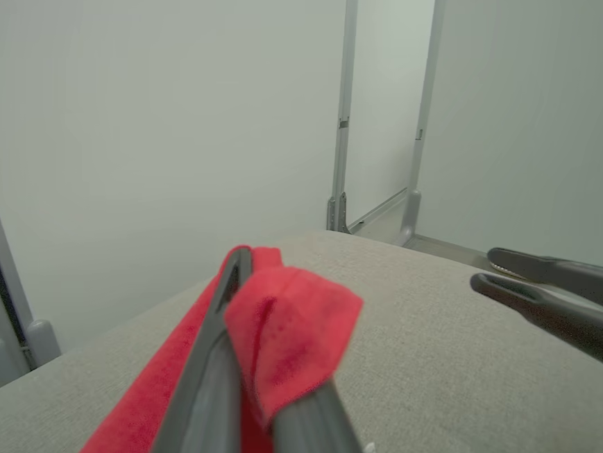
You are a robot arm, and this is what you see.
Query: 90 centimetres — is the wall located at (x=129, y=108) closer than that to the camera? Format: JSON
Result: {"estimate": true}
Query: I want to know how far the point at (x=235, y=217) is from the camera. [cm] Format: JSON
Result: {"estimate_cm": 91.9}
Query: From the viewpoint of this shot, is the point at (x=202, y=119) under 200 centimetres away? Format: JSON
Result: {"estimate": true}
Query: If I'm looking through this camera, how far away is the point at (x=137, y=119)? [cm] Format: JSON
Result: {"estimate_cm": 62.7}
Query: depth of the point at (x=247, y=178)
[cm] Format: JSON
Result: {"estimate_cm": 89.9}
Query: which of the point at (x=204, y=101) and the point at (x=78, y=147) does the camera see from farther away
Format: JSON
Result: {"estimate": "point at (x=204, y=101)"}
Query: Straight-line distance, the wall located at (x=129, y=108) to the point at (x=137, y=119)? [cm] Format: JSON
Result: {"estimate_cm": 2.3}
Query: Please report the distance between the lens and the point at (x=21, y=426). [cm] Format: JSON
Result: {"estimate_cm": 24.6}
